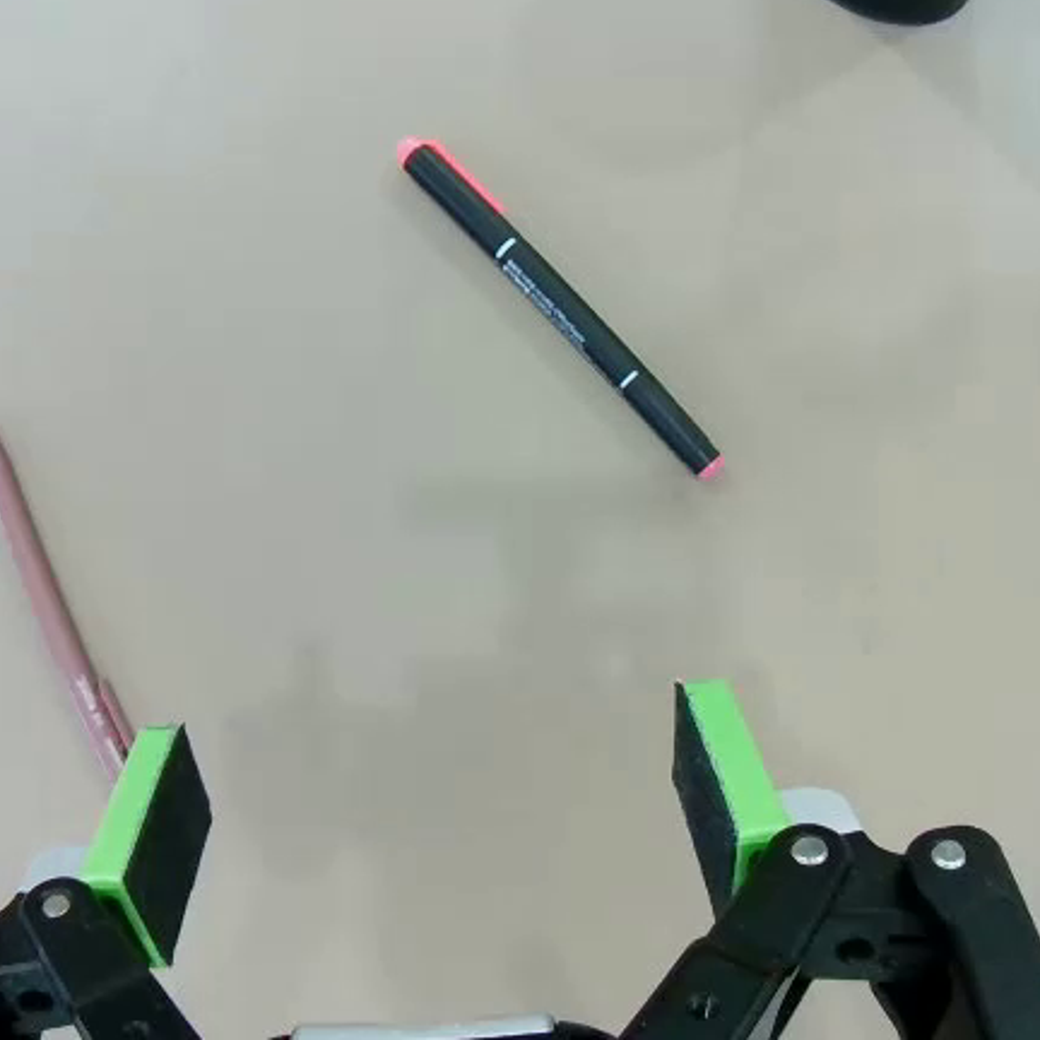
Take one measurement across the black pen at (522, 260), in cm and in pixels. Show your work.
Real span: about 13.7 cm
Endpoints: (409, 140), (721, 471)
Span in the image = sqrt((721 - 409)^2 + (471 - 140)^2) = 455 px
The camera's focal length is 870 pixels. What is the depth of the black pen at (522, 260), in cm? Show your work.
Distance = focal length * real span / span in the image = 870 * 13.7 / 455 = 26.2 cm
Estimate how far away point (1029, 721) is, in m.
0.219
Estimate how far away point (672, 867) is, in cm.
23.2
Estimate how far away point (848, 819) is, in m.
0.108
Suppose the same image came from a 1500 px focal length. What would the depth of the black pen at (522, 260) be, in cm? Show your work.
Distance = focal length * real span / span in the image = 1500 * 13.7 / 455 = 45.2 cm
